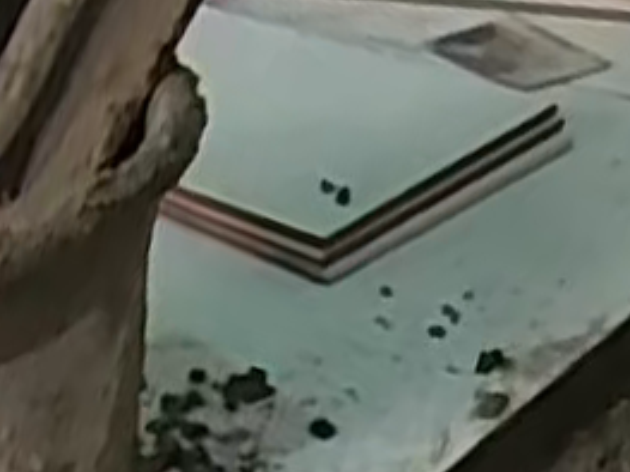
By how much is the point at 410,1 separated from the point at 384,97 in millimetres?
142

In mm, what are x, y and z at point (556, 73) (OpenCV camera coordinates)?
(168, -113, 1167)

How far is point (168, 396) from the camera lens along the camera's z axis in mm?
822

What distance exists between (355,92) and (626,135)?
0.22m

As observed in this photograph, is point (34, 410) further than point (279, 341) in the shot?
No

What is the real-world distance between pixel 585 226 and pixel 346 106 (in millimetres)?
302

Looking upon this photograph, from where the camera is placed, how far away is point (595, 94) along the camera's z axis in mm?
1137

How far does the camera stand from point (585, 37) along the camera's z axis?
121.7 cm

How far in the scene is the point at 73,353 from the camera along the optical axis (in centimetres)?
61.6

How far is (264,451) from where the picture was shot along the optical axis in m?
0.78

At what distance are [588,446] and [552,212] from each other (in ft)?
0.60

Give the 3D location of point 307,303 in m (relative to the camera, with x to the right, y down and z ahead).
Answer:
(-0.004, 0.037, 0.896)

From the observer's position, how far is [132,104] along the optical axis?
2.191 ft

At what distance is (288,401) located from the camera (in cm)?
81.4

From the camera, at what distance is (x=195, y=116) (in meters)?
0.65

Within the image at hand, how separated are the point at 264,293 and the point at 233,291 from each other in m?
0.02

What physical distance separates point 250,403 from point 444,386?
0.10 metres

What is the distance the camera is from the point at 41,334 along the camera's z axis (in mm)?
591

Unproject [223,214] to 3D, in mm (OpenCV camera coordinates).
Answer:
(-52, -12, 936)
